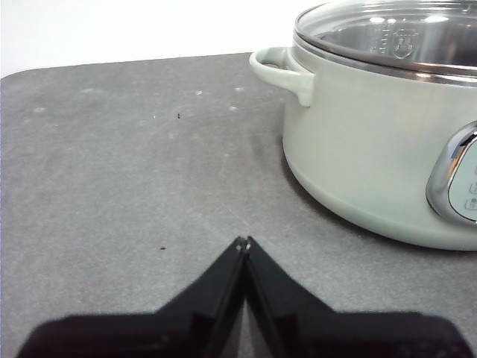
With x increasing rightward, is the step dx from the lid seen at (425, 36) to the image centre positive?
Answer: No
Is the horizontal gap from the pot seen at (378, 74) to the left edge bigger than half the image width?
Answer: Yes
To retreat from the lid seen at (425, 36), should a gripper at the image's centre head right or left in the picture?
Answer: Left
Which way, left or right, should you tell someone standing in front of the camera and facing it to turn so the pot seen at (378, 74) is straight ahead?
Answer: Left
